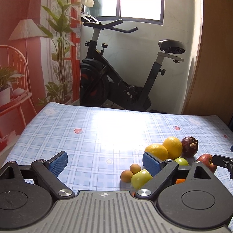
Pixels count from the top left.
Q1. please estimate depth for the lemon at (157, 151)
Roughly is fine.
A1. 30 cm

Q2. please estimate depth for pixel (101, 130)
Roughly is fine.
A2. 41 cm

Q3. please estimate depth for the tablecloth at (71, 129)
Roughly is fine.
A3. 40 cm

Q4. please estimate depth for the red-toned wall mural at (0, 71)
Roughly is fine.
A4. 45 cm

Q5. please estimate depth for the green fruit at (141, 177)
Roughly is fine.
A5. 24 cm

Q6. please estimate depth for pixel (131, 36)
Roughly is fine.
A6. 115 cm

